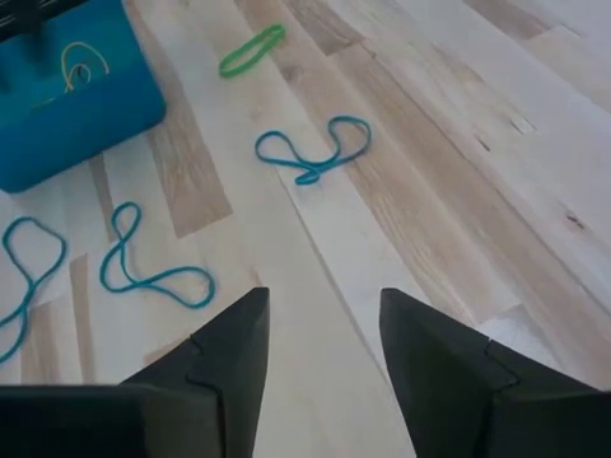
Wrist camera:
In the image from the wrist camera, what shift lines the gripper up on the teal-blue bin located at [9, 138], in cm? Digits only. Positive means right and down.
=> -23.4, -1.0
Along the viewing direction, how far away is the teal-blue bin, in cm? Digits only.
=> 32.9
